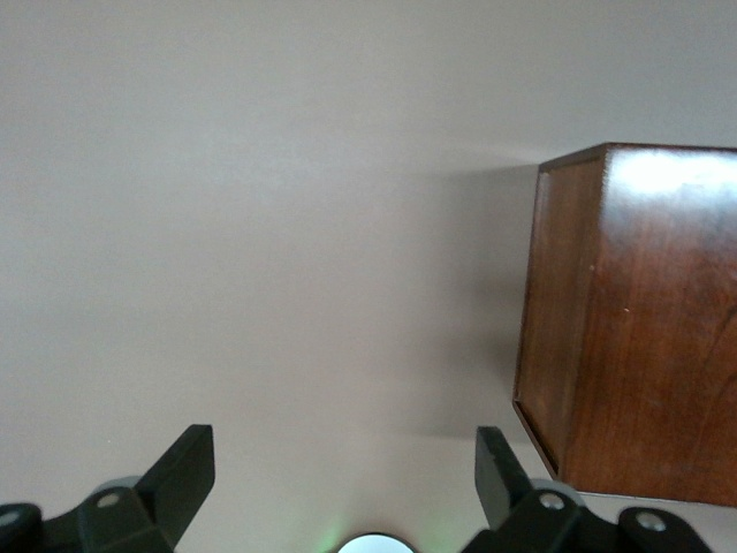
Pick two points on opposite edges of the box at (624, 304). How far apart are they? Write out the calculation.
Actual size: about 34.1 cm
Opposite edges: (624, 144), (624, 494)
Size in the image = 494 - 144 = 350 px
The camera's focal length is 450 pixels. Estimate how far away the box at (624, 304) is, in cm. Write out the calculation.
Depth = focal length * actual size / size in the image = 450 * 34.1 / 350 = 43.8 cm
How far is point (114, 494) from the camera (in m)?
0.109
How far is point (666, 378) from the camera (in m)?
0.422
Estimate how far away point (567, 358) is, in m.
0.457
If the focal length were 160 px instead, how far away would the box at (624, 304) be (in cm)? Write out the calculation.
Depth = focal length * actual size / size in the image = 160 * 34.1 / 350 = 15.6 cm
